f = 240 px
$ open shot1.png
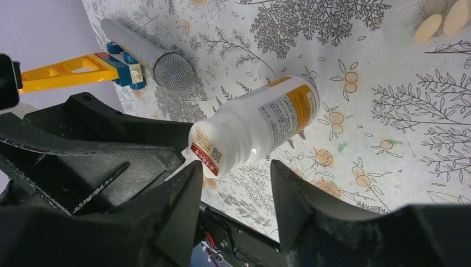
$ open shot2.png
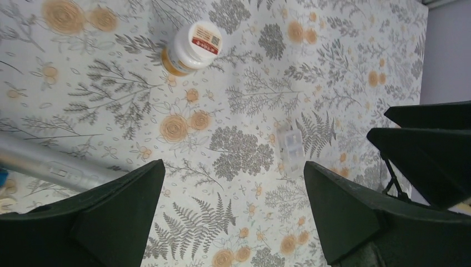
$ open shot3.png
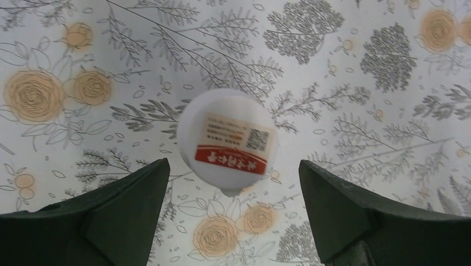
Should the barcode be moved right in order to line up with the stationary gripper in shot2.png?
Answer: Yes.
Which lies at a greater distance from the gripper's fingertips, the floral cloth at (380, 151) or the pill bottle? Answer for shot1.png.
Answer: floral cloth
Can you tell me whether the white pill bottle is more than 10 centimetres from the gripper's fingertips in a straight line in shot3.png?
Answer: No.
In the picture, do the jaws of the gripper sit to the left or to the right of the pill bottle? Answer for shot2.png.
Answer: right
